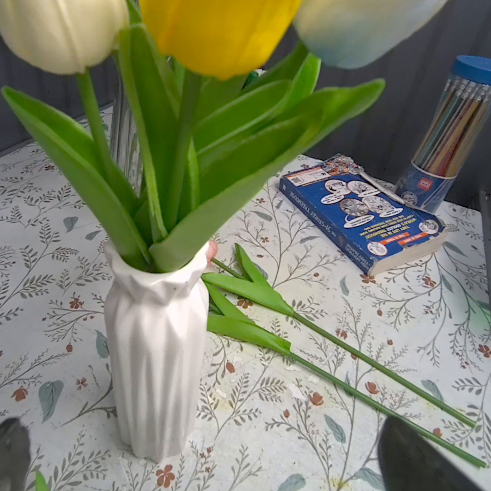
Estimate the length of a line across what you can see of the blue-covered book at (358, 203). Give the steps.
Real size ~ 19.5 cm
Opposite edges: (318, 164), (415, 259)
Size in pixels = sqrt((415 - 318)**2 + (259 - 164)**2) = 136 px
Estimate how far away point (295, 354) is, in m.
0.351
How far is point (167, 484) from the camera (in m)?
0.261
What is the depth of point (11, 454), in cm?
8.7
